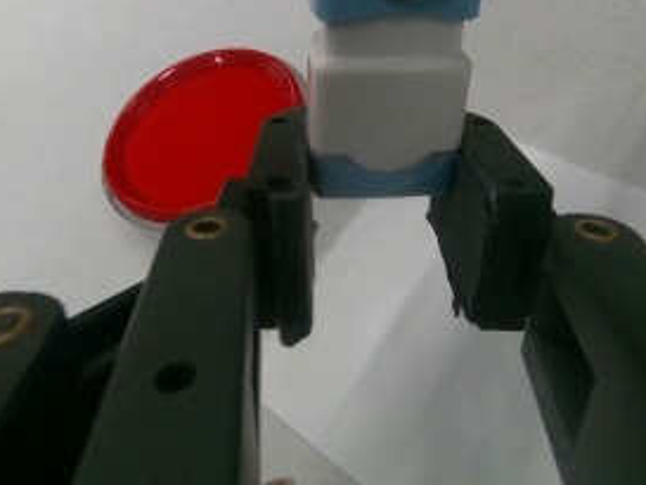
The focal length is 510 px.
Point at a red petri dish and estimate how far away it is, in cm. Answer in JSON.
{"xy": [183, 136], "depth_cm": 18.3}
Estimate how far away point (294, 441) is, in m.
0.13
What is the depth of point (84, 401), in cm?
6.4
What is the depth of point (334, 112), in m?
0.10
